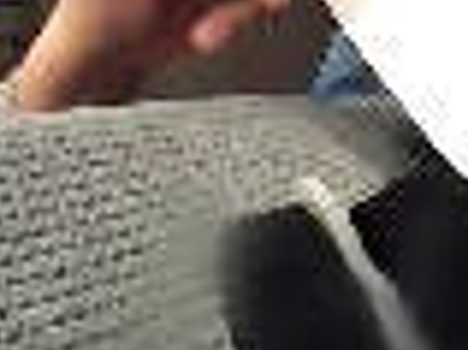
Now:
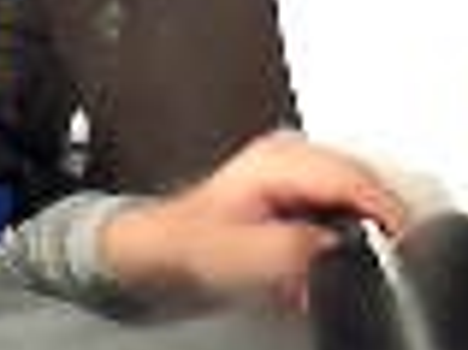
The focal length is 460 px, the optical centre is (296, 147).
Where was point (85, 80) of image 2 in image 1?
hidden
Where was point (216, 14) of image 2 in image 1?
out of view
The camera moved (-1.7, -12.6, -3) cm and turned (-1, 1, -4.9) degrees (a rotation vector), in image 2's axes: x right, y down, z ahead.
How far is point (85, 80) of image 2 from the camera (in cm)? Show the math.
In image 1: hidden, so can't triangulate
Depth by eye ≈ 207.1 cm
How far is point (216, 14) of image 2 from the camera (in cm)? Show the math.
In image 1: out of view, so can't triangulate
Depth by eye ≈ 155.9 cm
